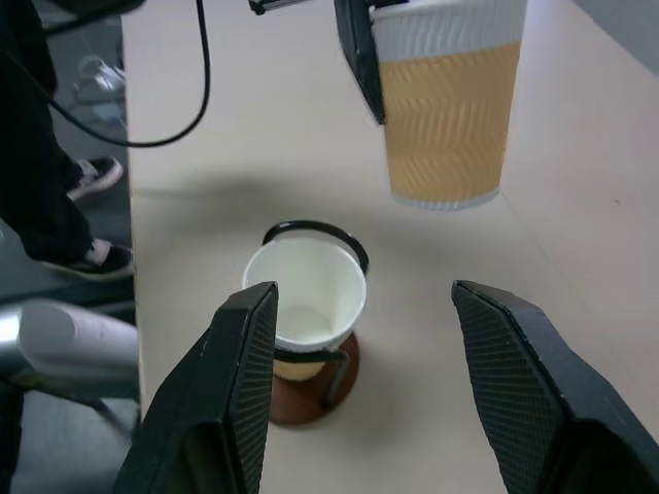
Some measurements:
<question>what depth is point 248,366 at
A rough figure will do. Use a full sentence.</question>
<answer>Seen from the camera, point 248,366 lies at a depth of 0.07 metres.</answer>
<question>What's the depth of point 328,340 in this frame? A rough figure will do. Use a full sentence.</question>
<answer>Point 328,340 is at a depth of 0.23 metres.</answer>
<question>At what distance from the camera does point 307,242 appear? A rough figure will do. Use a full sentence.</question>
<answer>The scene depth at point 307,242 is 0.26 metres.</answer>
